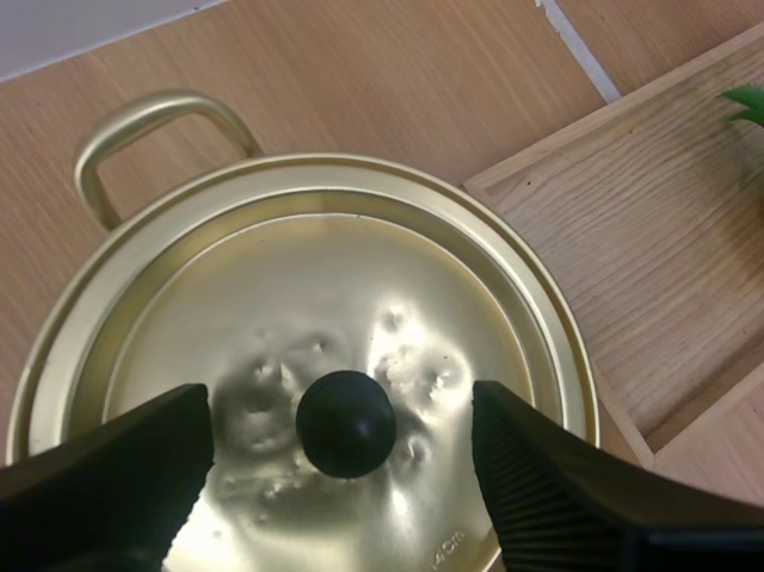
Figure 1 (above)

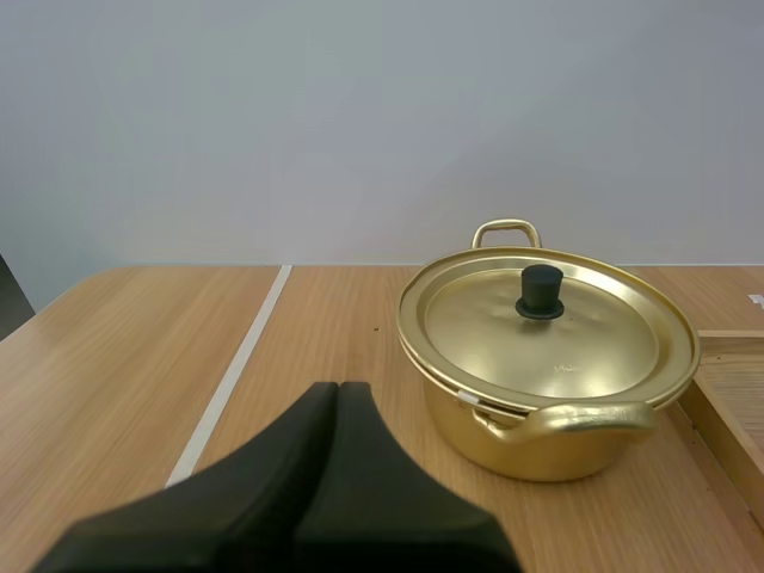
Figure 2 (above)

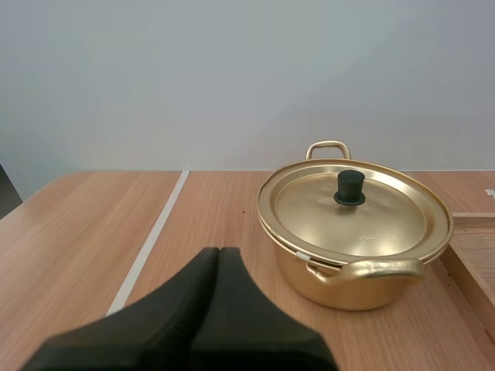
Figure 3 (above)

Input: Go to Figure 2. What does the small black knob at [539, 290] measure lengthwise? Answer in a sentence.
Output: That's around 0.032m.
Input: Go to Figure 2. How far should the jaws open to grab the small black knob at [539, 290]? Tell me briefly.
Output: Around 0.020m, I'd say.
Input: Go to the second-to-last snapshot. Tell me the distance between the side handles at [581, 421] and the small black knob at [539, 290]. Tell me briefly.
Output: Around 0.081m, point to point.
